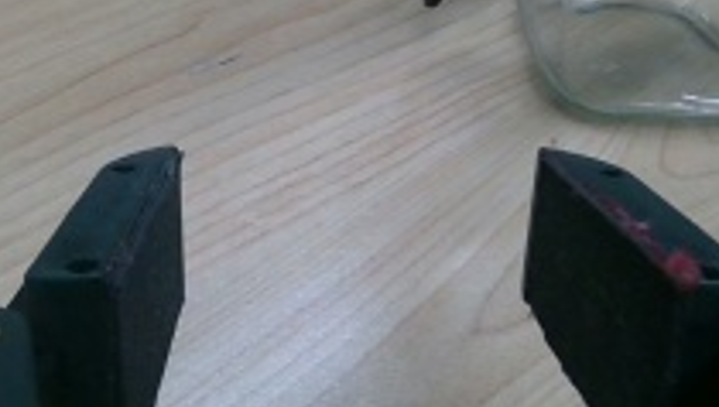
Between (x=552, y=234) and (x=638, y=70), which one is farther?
(x=638, y=70)

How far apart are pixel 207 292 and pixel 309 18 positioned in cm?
11.0

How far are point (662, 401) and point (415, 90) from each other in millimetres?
146

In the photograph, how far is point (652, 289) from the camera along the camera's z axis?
7.7cm

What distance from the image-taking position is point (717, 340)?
0.244 feet

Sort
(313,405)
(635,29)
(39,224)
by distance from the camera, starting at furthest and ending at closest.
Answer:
(635,29) → (39,224) → (313,405)

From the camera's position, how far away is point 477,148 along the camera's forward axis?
0.651 feet

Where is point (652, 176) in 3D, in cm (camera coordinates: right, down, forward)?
(7.4, -0.7, 19.7)

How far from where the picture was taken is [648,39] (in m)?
0.194

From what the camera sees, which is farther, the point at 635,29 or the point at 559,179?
the point at 635,29

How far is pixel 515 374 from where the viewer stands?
0.501ft

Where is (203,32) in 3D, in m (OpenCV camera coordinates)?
(-0.048, -0.053, 0.222)

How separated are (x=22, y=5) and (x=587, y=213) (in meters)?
0.200

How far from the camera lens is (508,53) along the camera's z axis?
0.230m

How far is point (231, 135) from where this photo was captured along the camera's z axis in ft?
0.630

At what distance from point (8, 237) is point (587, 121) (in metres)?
0.153

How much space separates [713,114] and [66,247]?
18.6 centimetres

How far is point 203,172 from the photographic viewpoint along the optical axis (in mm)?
182

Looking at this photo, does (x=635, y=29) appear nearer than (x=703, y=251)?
No

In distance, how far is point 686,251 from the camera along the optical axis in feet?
0.256

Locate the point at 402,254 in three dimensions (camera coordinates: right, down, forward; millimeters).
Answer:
(9, 11, 171)

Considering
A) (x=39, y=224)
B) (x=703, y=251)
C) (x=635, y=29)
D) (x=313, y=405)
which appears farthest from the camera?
(x=635, y=29)
